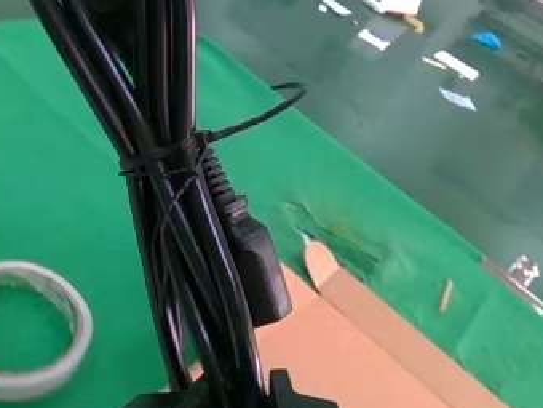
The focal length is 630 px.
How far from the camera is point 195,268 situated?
5.49 inches

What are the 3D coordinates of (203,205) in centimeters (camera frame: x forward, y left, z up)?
(13.9, 1.5, 0.0)

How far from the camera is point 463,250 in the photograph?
693 mm

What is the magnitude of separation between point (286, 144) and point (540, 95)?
4.02 m

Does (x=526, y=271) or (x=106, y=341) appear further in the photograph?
(x=526, y=271)

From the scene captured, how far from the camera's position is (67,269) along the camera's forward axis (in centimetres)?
43.9

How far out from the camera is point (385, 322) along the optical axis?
0.54 meters

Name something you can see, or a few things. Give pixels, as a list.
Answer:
- cord [163, 87]

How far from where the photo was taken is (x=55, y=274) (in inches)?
16.24

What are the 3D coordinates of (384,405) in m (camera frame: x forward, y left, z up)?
(0.466, -0.079, -0.142)

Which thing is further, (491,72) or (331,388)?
(491,72)

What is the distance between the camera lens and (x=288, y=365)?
1.446ft

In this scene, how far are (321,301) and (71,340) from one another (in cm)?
21.0

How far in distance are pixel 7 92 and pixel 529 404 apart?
1.736 feet

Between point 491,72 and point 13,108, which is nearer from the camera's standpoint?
point 13,108

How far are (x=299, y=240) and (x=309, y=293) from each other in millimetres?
71

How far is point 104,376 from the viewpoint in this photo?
0.39 m

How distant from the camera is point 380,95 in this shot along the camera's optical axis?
10.536 ft
